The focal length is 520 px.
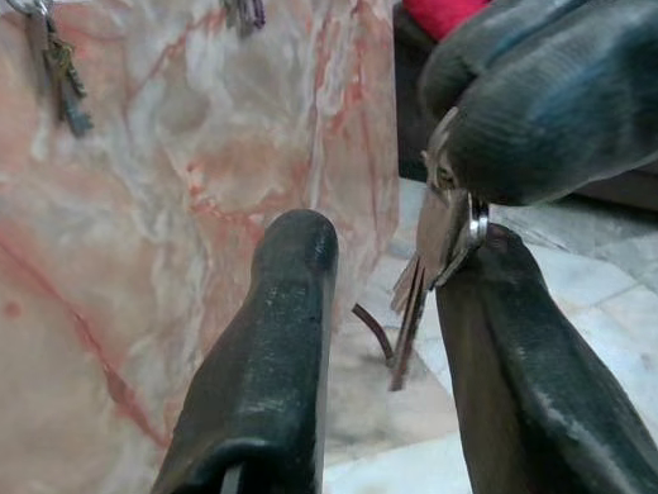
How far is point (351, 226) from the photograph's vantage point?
844mm

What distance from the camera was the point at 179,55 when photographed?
416mm

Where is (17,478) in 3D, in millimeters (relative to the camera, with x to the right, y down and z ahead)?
(-212, 157, 361)

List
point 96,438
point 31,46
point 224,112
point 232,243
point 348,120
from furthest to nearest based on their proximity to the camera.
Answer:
1. point 348,120
2. point 232,243
3. point 224,112
4. point 96,438
5. point 31,46

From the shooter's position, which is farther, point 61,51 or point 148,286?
point 148,286

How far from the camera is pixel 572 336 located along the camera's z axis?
0.219 feet

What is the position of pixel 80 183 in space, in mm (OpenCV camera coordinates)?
(-170, -44, 354)

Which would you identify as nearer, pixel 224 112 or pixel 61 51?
pixel 61 51

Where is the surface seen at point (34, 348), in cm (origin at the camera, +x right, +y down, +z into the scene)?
(-19.7, 6.8, 35.1)

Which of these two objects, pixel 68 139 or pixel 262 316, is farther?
pixel 68 139

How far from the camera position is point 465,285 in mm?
81

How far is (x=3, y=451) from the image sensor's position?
347 mm

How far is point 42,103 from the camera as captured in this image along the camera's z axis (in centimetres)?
31.7

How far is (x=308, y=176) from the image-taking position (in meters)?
0.669

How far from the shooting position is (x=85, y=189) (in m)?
0.359

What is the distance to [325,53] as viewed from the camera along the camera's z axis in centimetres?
65.0

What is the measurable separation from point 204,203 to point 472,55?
43.7 cm

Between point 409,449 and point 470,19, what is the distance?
0.967 m

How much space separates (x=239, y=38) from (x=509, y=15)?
1.506ft

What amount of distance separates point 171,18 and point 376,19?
0.473m

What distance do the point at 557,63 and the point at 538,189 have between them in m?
0.016

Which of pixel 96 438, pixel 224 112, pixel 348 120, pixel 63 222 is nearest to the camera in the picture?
pixel 63 222

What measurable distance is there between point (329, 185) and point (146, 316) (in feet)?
1.196
